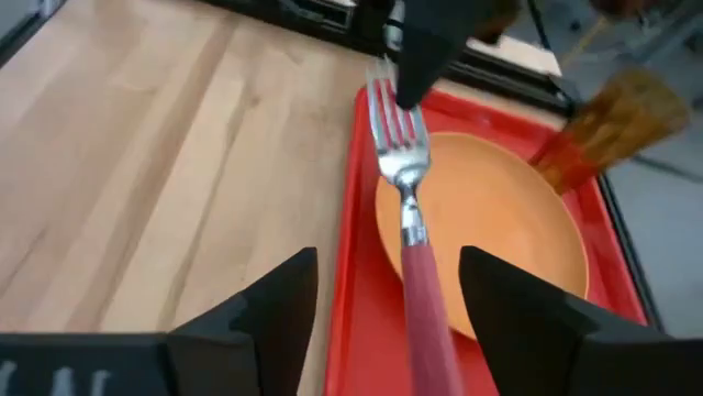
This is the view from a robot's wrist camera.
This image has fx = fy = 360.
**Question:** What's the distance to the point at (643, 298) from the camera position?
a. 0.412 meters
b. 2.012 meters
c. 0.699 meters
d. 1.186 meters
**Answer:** a. 0.412 meters

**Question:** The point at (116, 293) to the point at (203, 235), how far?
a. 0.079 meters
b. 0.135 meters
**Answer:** a. 0.079 meters

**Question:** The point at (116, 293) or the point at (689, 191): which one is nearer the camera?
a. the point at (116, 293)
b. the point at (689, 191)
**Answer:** a. the point at (116, 293)

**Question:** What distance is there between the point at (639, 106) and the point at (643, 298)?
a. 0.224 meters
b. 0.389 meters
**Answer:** a. 0.224 meters

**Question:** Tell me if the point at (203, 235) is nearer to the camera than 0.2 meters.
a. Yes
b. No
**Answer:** b. No

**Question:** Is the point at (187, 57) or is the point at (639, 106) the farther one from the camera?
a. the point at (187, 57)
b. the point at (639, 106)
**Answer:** a. the point at (187, 57)

